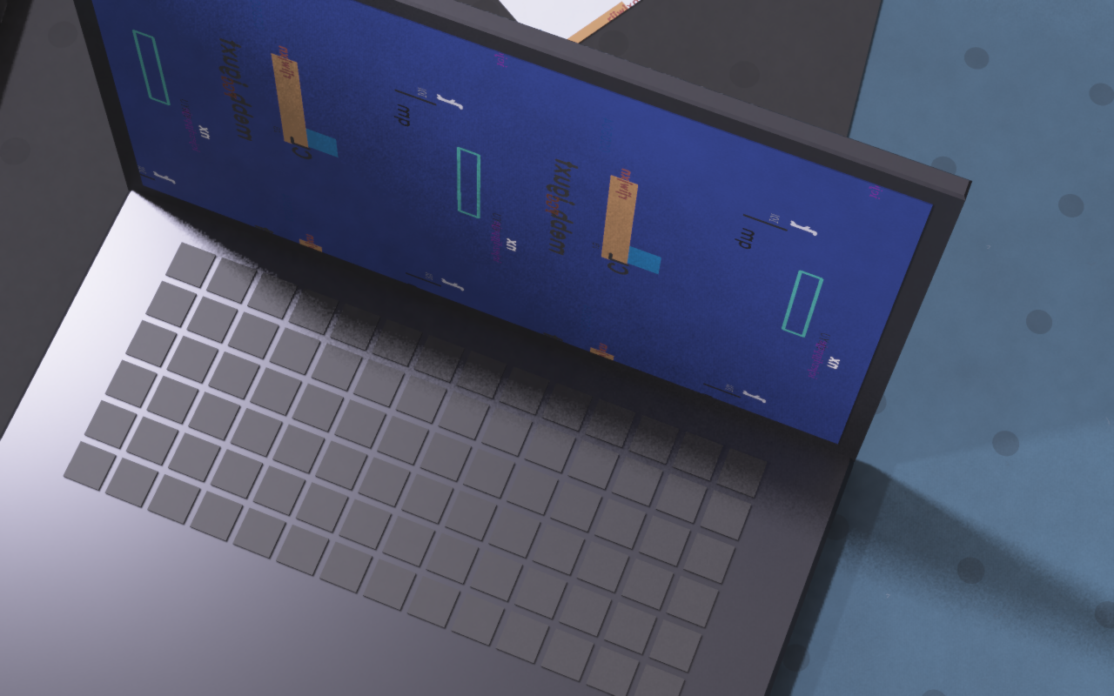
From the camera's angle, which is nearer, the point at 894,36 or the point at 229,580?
the point at 229,580

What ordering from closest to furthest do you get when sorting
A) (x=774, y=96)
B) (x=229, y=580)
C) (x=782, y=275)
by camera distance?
1. (x=782, y=275)
2. (x=229, y=580)
3. (x=774, y=96)

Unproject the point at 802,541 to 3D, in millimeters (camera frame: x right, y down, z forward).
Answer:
(98, 77, 786)

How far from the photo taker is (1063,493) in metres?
0.806

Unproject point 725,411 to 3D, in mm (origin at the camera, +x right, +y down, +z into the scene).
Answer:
(69, 26, 806)

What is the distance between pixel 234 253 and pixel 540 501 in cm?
17.0

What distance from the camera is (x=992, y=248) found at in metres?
0.844

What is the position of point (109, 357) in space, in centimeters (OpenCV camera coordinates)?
(-18.6, 0.4, 81.7)

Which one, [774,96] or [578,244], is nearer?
[578,244]

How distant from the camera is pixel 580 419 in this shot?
0.804 meters

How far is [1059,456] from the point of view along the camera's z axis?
0.812 metres

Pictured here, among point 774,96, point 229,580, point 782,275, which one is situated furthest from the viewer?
point 774,96

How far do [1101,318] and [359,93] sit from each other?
1.103 feet

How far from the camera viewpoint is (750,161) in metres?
0.647

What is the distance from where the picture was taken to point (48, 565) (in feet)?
2.580

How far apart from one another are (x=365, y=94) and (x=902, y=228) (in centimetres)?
19.8

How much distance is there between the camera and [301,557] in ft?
2.576

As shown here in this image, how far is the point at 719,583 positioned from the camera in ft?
2.561

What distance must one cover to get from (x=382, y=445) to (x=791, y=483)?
0.166 m

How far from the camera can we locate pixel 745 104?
2.078ft

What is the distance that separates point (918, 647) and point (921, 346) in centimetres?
12.8

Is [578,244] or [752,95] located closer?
[578,244]

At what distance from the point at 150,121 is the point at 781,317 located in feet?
0.863
